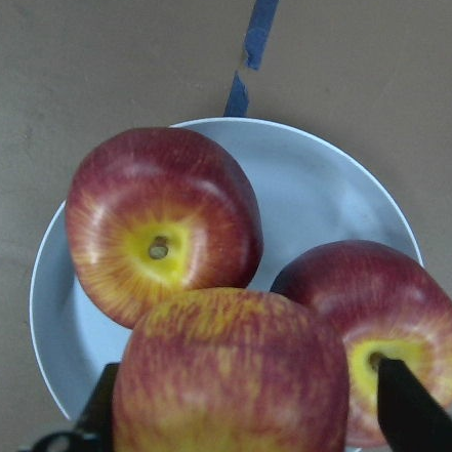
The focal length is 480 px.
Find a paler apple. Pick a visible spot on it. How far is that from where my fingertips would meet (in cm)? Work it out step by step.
Where the fingertips would meet: at (252, 377), depth ≈ 16.0 cm
Paler apple: at (230, 369), depth ≈ 11.7 cm
Forward = object depth - fingertip depth = 11.7 - 16.0 = -4.3 cm
Right of the fingertips ≈ -0.9 cm
Down from the fingertips ≈ -1.7 cm
Total distance = √(forward² + right² + down²) = √((-4.3)² + (-0.9)² + (-1.7)²) = 4.7 cm
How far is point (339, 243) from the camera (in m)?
0.194
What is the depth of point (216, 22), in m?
0.218
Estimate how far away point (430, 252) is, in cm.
23.4
